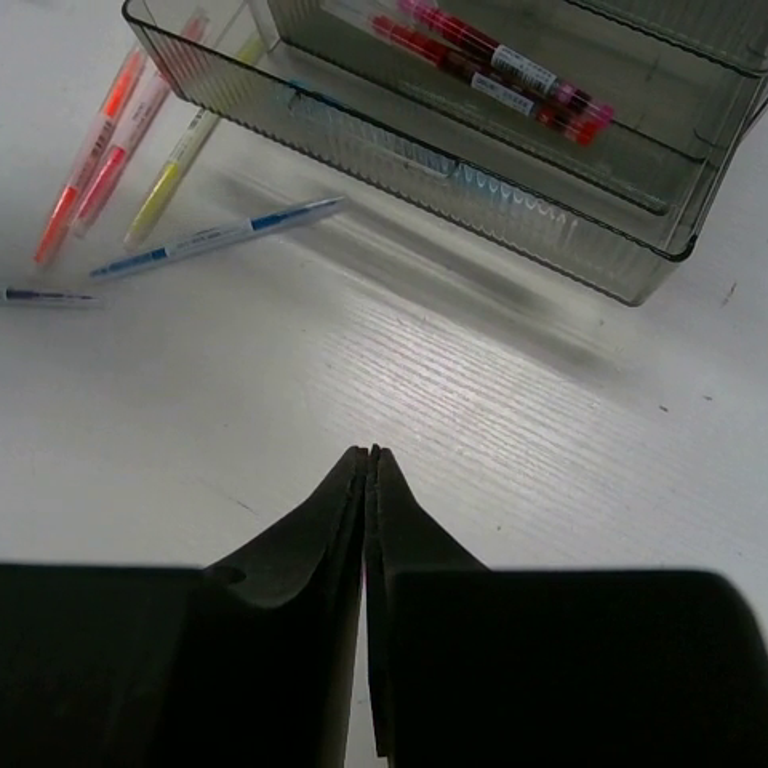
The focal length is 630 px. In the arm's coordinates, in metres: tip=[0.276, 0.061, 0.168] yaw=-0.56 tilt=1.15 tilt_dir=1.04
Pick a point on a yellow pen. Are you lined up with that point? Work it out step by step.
Yellow pen: at (168, 180)
Where the gripper would land if lowered straight down: (405, 511)
Offset right in the image ≈ -0.131 m
Offset up in the image ≈ 0.179 m
Image right, in the arm's axes = (cos(yaw), sin(yaw)) = (cos(-0.56), sin(-0.56)) = (0.847, -0.531)
Image up, in the arm's axes = (-sin(yaw), cos(yaw)) = (0.531, 0.847)
Move = offset right × image right + offset up × image up = -0.131 × (0.847, -0.531) + 0.179 × (0.531, 0.847) = (-0.016, 0.221) m
Goal = tip + move = (0.276, 0.061) + (-0.016, 0.221) = (0.260, 0.282) m
Length of the move = √((-0.016)² + 0.221²) = 0.222 m
Lined up (within 0.02 m)? 0.222 ≥ 0.02, so no
